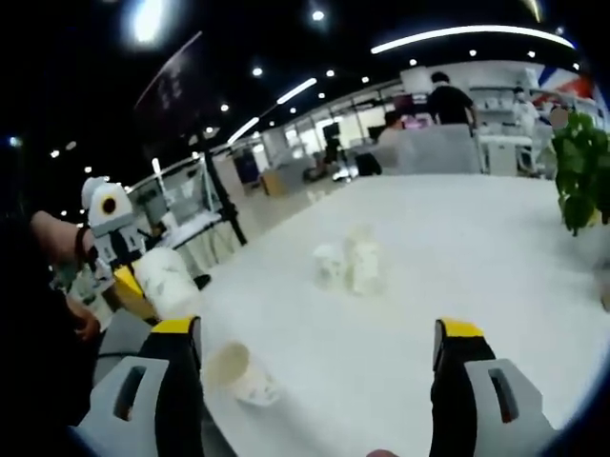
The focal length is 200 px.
Q1. Assess if pixel (322, 70) is at a larger distance from the camera than the white table at (477, 248).
a) Yes
b) No
A1. a) Yes

Q2. Need depth of pixel (171, 184) from the camera.
a) 170 inches
b) 79 inches
A2. a) 170 inches

Q3. Depth check: is the lone cup at (238, 373) in front of pixel (347, 304) from the camera's point of view?
a) No
b) Yes
A3. b) Yes

Q4. Is the gap between the camera and pixel (311, 180) smaller than 110 inches?
a) Yes
b) No
A4. b) No

Q5. Depth estimate for pixel (339, 306), please.
a) 23 inches
b) 5 inches
c) 8 inches
d) 14 inches
A5. d) 14 inches

